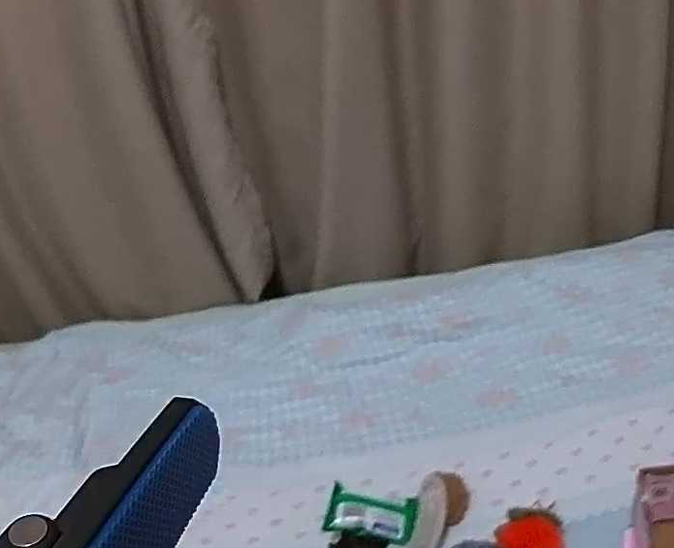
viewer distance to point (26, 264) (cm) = 103.0
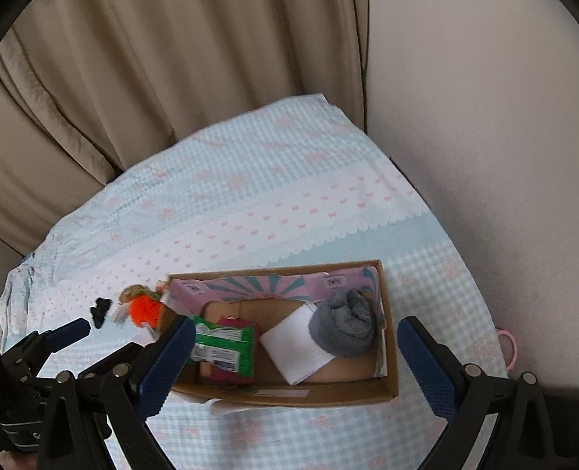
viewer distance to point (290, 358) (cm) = 30.4
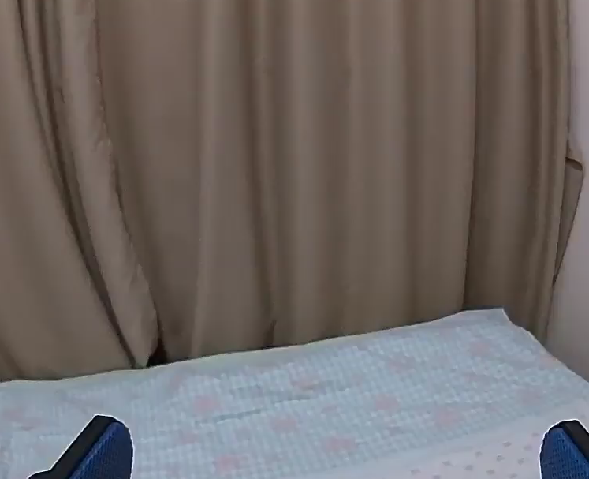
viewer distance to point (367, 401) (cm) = 96.1
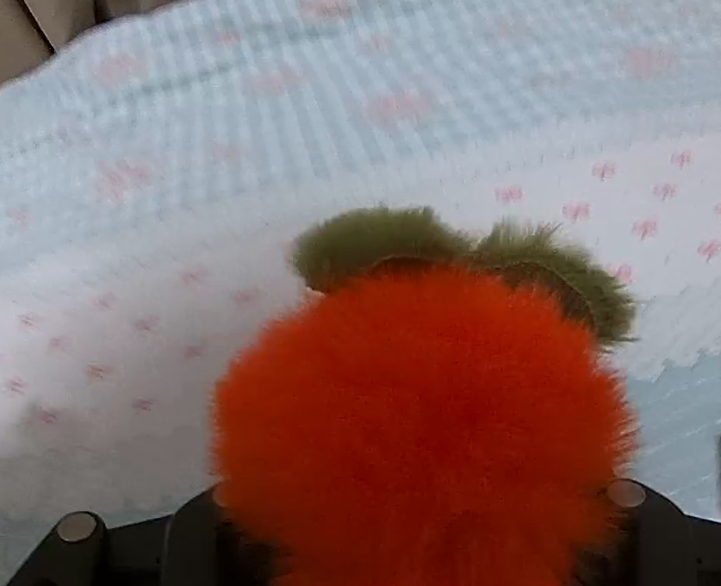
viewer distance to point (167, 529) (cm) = 7.3
